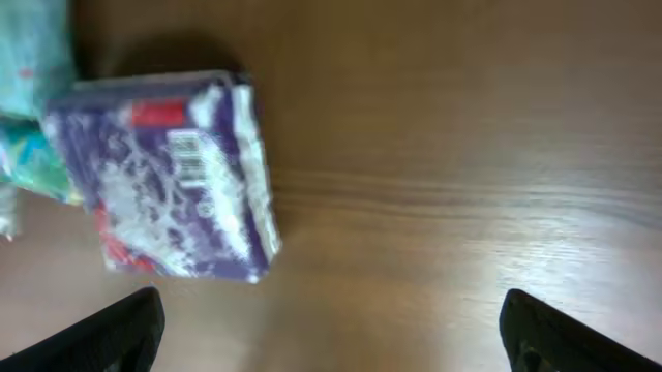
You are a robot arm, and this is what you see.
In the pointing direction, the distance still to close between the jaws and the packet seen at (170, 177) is 0.11 metres.
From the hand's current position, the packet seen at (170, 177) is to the left.
